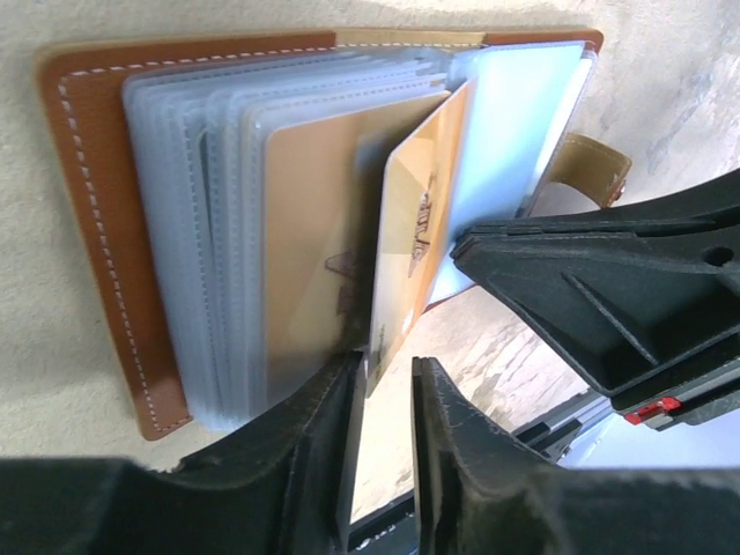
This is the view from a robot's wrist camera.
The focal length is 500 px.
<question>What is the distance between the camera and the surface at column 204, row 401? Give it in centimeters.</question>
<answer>Around 13.6 centimeters.</answer>
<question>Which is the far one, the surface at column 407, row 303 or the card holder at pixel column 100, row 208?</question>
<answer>The surface at column 407, row 303.</answer>
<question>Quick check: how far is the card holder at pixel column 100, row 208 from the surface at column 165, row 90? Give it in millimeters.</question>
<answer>Around 27 millimeters.</answer>
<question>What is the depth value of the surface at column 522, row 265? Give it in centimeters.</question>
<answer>Around 16.9 centimeters.</answer>
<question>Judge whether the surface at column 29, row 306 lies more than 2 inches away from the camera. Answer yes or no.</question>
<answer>Yes.</answer>
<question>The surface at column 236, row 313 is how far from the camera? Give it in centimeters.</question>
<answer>Around 11.1 centimeters.</answer>
